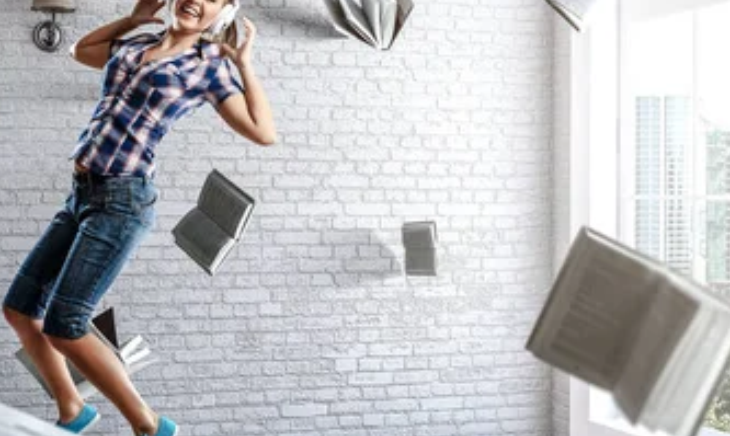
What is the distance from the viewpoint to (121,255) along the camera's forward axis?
3849 mm

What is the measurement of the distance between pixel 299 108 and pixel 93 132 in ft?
6.94

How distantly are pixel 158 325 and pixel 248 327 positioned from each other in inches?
16.1

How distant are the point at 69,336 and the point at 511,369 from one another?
3010 millimetres

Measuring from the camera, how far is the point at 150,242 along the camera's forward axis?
18.7 ft

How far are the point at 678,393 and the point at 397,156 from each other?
4.49m

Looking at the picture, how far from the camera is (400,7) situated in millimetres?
5840

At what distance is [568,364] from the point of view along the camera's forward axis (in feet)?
5.90

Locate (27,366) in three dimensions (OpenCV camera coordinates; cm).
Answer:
(-135, 60, 527)

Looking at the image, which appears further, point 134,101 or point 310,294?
point 310,294

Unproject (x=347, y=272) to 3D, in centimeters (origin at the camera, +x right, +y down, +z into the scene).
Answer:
(-8, 25, 604)

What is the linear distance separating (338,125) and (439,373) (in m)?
1.26

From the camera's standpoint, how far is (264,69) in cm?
585

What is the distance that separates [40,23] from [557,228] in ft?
8.49

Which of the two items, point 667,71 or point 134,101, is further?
point 667,71

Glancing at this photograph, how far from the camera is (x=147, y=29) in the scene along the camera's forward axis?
573 cm

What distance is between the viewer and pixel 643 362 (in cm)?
170

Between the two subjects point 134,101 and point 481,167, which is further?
point 481,167

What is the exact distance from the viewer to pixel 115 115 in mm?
3883

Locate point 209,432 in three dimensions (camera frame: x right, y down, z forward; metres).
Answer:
(-0.69, 0.95, 5.81)

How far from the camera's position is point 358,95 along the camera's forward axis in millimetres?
6039
